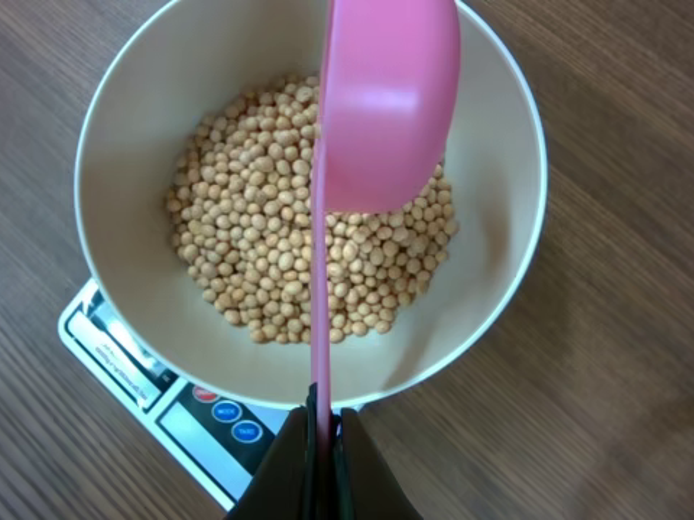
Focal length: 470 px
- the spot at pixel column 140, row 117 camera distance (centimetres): 19
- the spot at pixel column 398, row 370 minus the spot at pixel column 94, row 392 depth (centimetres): -9
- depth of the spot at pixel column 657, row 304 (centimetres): 26
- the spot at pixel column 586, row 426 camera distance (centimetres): 25
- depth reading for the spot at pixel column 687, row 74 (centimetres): 27
